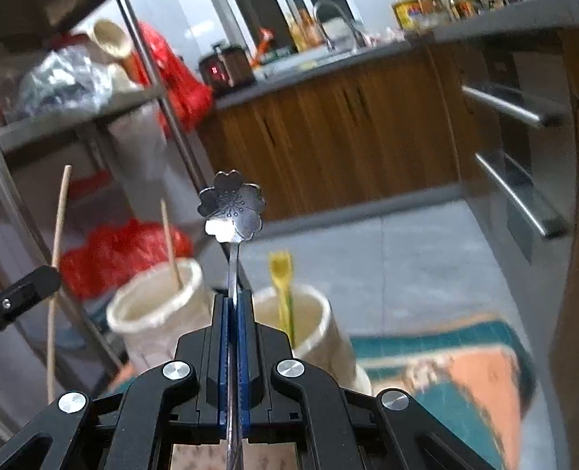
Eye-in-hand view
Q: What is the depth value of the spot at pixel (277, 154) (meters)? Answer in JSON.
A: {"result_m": 1.591}
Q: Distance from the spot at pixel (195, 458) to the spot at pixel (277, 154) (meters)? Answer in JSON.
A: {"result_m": 1.470}
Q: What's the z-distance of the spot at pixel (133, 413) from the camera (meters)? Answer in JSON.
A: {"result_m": 0.061}
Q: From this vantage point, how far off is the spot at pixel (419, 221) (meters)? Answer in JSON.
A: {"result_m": 1.474}
